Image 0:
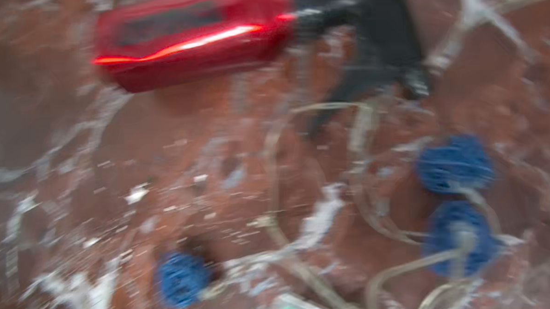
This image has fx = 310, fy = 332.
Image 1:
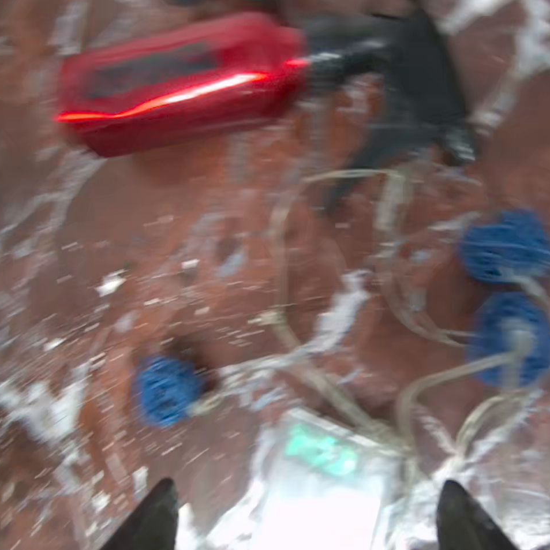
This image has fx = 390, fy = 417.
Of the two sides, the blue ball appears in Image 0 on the left.
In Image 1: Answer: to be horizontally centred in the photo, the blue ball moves right.
